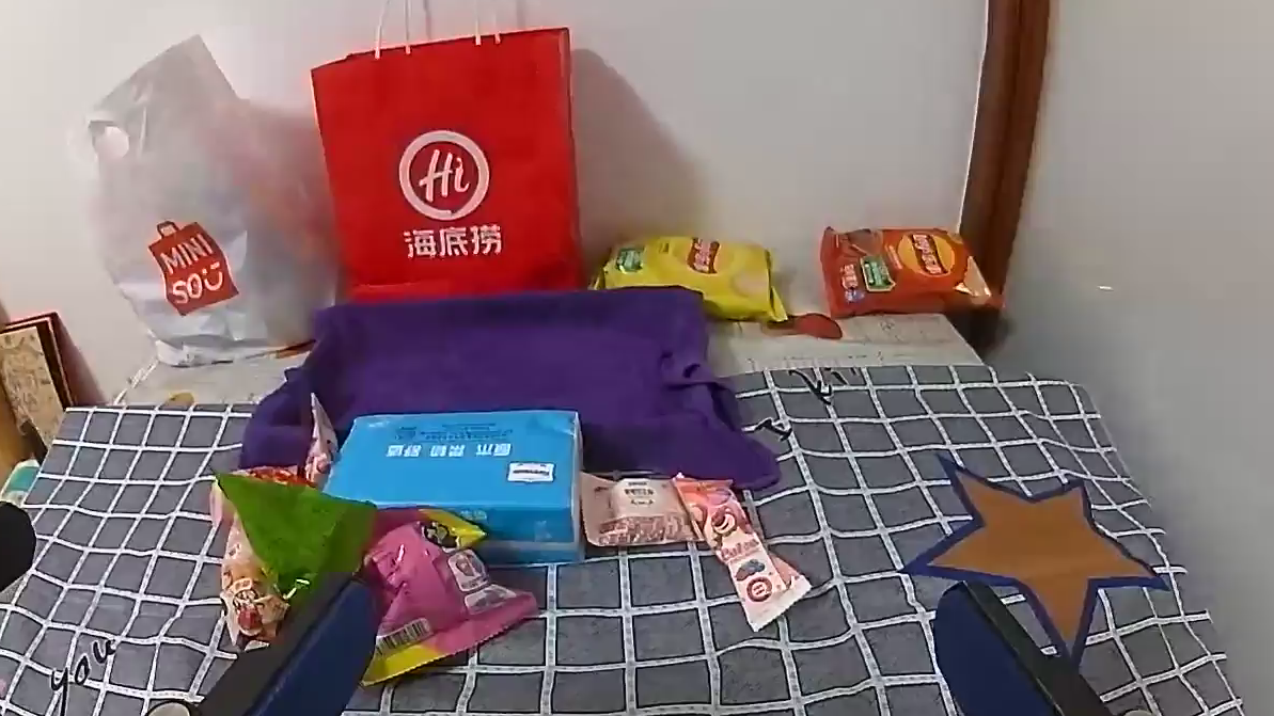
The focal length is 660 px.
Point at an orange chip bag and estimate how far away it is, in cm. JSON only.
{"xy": [877, 271], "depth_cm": 65.0}
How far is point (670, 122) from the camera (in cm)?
64.2
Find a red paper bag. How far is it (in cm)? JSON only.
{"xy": [443, 141], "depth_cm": 52.4}
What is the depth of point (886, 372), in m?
0.542
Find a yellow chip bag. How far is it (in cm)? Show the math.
Pixel: (735, 276)
Edges: (604, 265), (773, 286)
Apparent span = √((773 - 604)² + (286 - 265)²) = 170 px
Real span ≈ 16.6 cm
Distance from the camera = focal length × real span / apparent span = 660 × 16.6 / 170 = 64.4 cm
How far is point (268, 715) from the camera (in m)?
0.067
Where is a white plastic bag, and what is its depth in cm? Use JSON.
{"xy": [213, 218], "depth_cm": 48.7}
